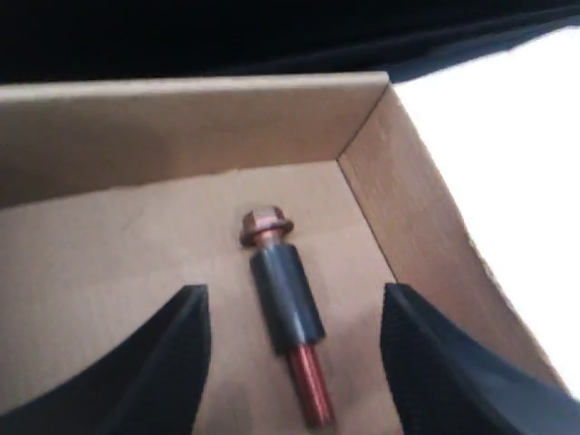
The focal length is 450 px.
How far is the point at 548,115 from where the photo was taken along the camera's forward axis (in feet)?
0.943

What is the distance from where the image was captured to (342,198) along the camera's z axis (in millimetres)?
195

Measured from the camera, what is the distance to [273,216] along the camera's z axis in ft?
0.535

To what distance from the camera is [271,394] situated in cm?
14.5

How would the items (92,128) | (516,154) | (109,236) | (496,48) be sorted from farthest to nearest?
1. (496,48)
2. (516,154)
3. (109,236)
4. (92,128)

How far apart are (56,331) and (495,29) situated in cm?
33.1

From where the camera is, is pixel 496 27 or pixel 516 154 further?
pixel 496 27

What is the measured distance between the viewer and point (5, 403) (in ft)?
0.388

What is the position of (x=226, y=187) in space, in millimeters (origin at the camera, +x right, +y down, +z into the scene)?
(-25, -4, 173)

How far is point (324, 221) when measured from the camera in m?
0.184

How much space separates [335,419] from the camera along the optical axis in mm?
149

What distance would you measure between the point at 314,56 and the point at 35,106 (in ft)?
0.548

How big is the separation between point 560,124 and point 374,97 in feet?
0.606

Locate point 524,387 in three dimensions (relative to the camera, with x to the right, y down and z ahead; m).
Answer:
(0.037, 0.030, 0.071)

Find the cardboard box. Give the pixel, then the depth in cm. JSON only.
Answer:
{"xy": [182, 127], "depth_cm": 14.0}

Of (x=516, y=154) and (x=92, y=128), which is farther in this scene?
(x=516, y=154)

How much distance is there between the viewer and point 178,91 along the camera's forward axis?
0.124 m

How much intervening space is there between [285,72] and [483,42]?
0.158 m
